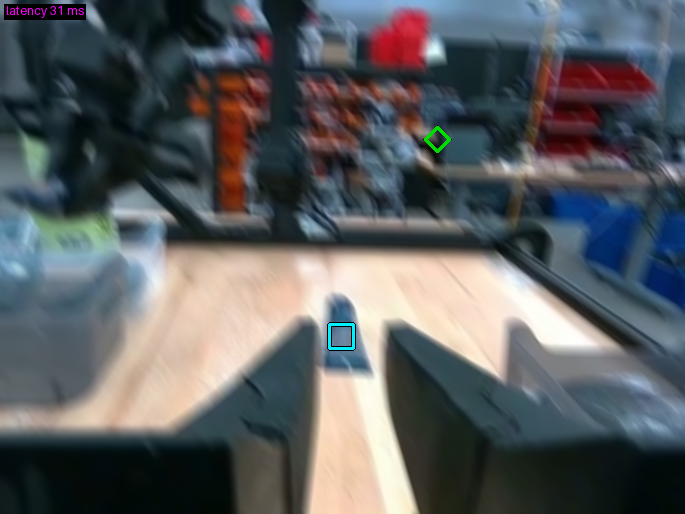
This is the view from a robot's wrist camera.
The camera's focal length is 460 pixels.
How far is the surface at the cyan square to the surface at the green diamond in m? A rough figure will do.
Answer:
1.9 meters
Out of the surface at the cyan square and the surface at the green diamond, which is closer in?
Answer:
the surface at the cyan square
